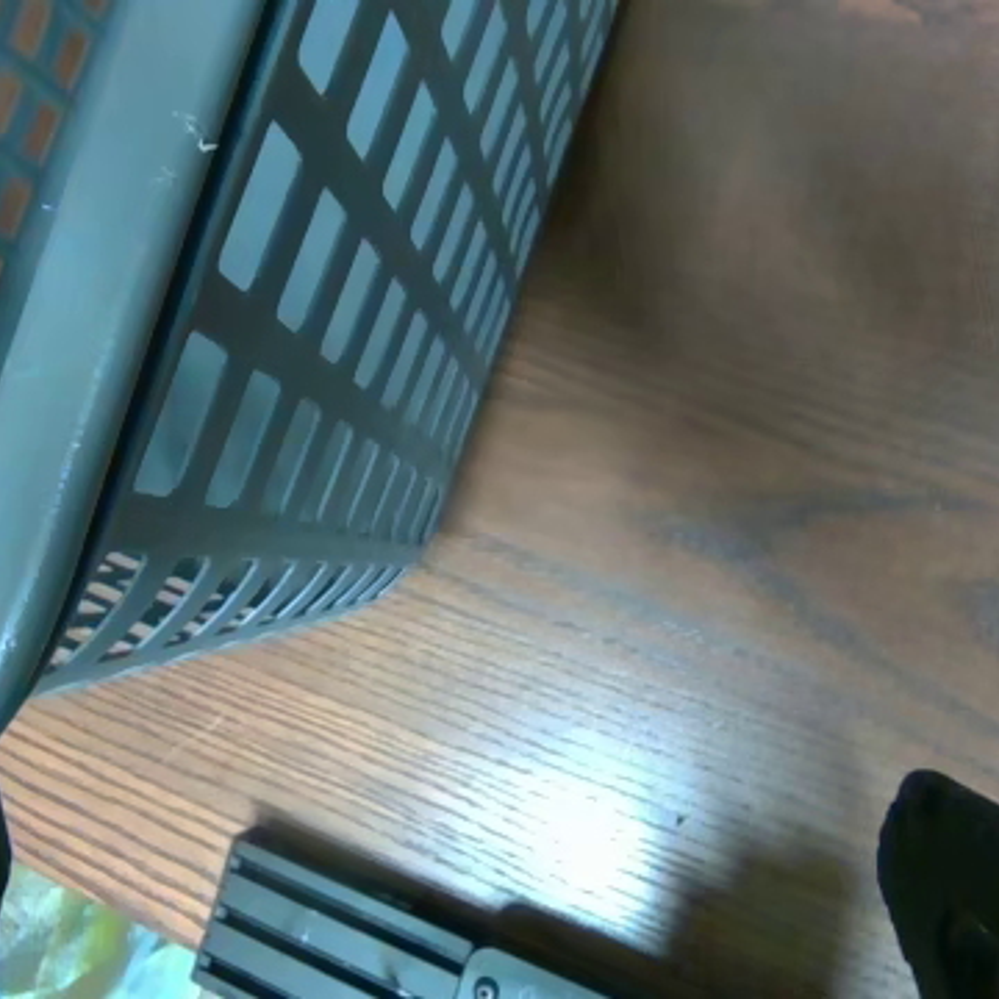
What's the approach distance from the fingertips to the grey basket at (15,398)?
about 29 mm
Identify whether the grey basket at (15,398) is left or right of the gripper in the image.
left
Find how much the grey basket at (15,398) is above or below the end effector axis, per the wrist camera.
up by 37 mm
